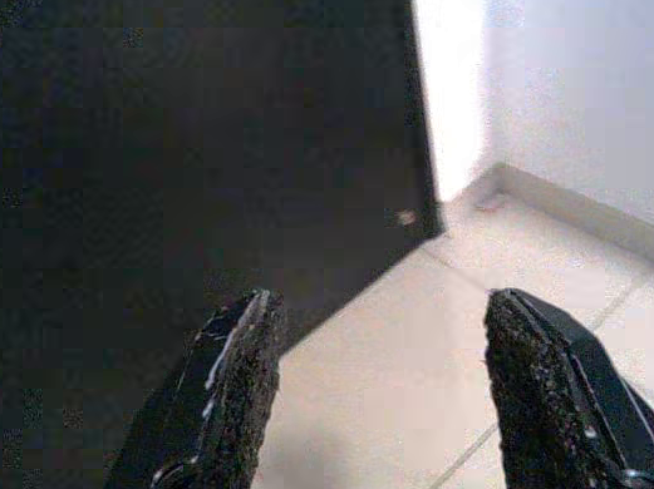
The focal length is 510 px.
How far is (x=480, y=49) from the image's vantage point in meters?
0.98

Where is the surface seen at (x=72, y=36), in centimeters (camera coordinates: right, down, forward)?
(-28.6, -23.4, 56.6)

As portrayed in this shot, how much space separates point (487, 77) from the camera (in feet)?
3.38

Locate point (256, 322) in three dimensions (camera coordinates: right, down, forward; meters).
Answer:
(-0.013, 0.014, 0.096)

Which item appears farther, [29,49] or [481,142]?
[481,142]

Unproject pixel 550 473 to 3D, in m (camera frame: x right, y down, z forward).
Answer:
(0.033, 0.034, 0.074)

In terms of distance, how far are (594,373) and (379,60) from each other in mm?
839

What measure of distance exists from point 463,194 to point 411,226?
165 mm

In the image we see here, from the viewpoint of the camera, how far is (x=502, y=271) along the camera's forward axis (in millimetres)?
1074

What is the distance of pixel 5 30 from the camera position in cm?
52.6

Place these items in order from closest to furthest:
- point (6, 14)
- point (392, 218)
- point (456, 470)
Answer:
point (6, 14), point (456, 470), point (392, 218)

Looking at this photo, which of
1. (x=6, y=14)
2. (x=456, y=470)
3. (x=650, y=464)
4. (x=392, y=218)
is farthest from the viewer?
(x=392, y=218)

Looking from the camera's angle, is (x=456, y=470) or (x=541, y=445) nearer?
(x=541, y=445)

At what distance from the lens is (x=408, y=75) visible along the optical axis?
2.934 feet

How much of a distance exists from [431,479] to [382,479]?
0.265ft

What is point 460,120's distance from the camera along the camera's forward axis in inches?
41.25

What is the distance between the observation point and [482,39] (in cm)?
97.3

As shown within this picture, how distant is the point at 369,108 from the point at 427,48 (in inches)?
6.35

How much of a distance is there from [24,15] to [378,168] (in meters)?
0.60

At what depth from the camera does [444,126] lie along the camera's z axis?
3.373ft

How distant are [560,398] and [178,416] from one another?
0.183 feet

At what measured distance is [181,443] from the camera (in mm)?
69

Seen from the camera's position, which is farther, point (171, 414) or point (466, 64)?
point (466, 64)
